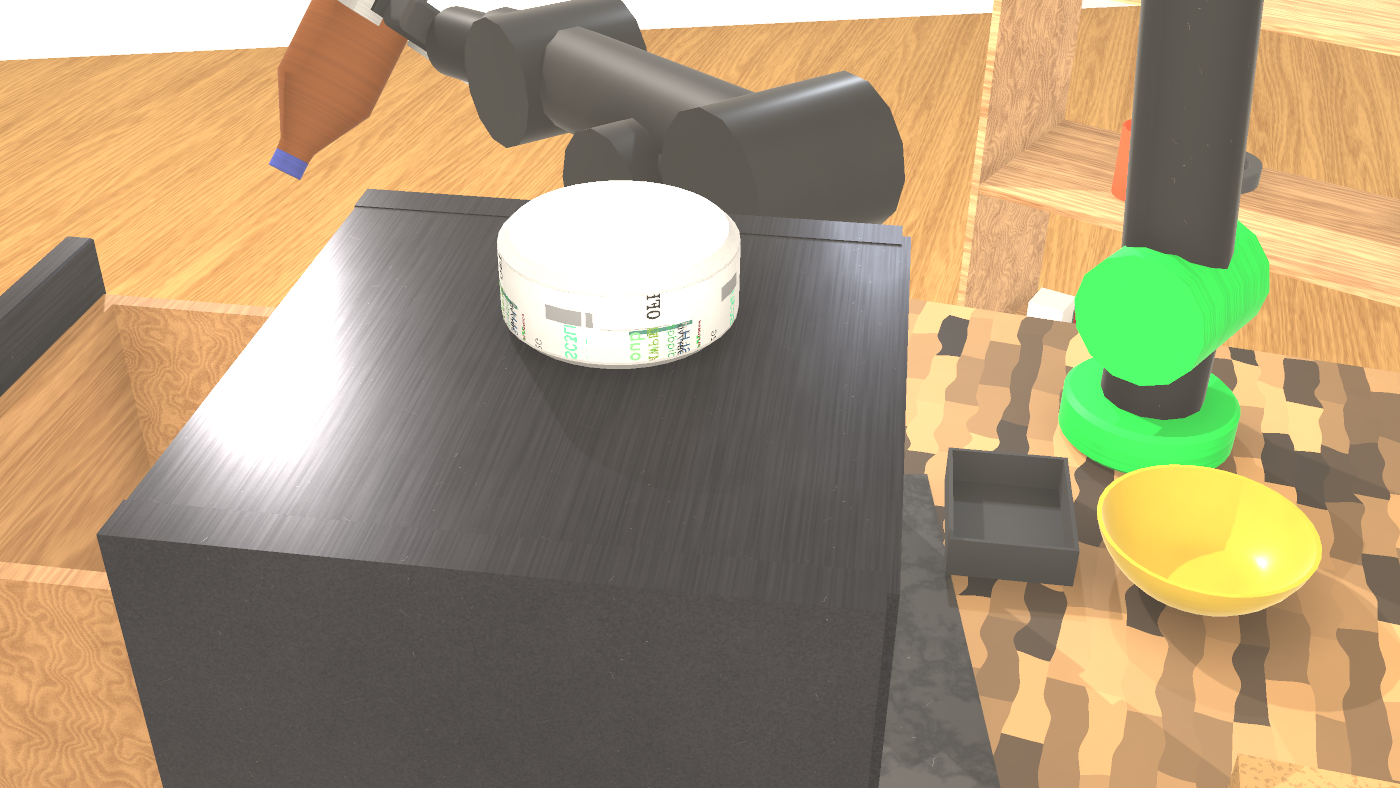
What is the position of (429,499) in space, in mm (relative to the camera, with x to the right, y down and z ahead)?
(-80, 31, 434)

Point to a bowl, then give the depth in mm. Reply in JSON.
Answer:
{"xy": [1207, 539], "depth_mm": 951}

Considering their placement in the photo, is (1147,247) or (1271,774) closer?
(1271,774)

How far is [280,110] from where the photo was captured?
128.4 centimetres

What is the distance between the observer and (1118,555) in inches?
34.77

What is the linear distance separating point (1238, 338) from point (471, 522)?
2.459 metres

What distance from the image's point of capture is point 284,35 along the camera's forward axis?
3879 mm

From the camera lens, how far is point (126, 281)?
278.0 centimetres

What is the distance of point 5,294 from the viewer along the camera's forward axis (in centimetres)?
57.5

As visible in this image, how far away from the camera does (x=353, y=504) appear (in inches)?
16.98

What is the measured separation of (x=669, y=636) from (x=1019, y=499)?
624mm

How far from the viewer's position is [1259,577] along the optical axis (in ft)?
3.014

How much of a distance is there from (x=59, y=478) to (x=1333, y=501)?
31.61 inches

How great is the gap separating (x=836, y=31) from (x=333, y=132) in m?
2.957

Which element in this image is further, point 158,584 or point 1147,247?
point 1147,247

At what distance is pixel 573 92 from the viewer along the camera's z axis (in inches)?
39.60

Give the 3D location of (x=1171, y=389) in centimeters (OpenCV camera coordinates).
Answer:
(32.3, -0.3, 100.5)

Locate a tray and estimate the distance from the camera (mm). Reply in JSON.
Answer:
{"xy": [1009, 517], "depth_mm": 973}

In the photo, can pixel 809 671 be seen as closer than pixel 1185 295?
Yes
